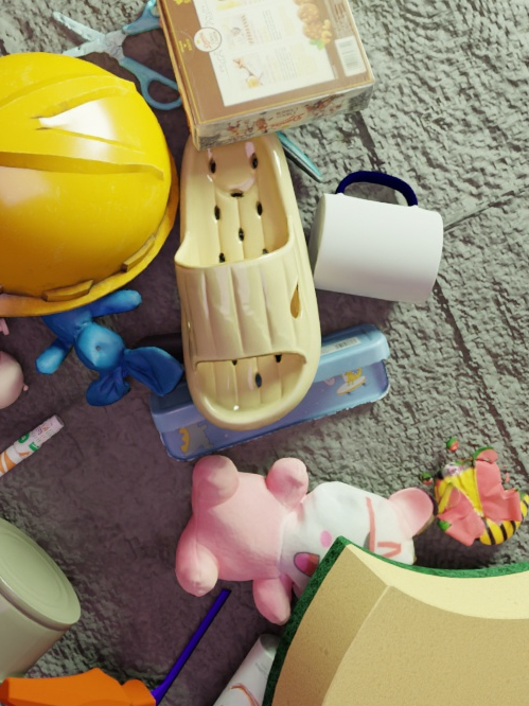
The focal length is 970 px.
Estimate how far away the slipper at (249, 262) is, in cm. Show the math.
Edges: (234, 144), (260, 428)
Actual span across the view ≈ 22.4 cm
Apparent span = sqrt((260 - 234)^2 + (428 - 144)^2) = 285 px
Depth = focal length * actual span / apparent span = 970 * 22.4 / 285 = 76.2 cm
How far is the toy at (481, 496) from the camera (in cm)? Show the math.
Edges: (462, 460), (497, 544)
Actual span across the view ≈ 8.1 cm
Apparent span = sqrt((497 - 462)^2 + (544 - 460)^2) = 91 px
Depth = focal length * actual span / apparent span = 970 * 8.1 / 91 = 86.3 cm
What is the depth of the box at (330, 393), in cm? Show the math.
Edges: (157, 429), (389, 355)
Actual span across the view ≈ 21.0 cm
Apparent span = sqrt((389 - 157)^2 + (429 - 355)^2) = 244 px
Depth = focal length * actual span / apparent span = 970 * 21.0 / 244 = 83.5 cm
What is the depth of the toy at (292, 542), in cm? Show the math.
Edges: (182, 530), (424, 529)
Actual span across the view ≈ 20.9 cm
Apparent span = sqrt((424 - 182)^2 + (530 - 529)^2) = 242 px
Depth = focal length * actual span / apparent span = 970 * 20.9 / 242 = 83.8 cm
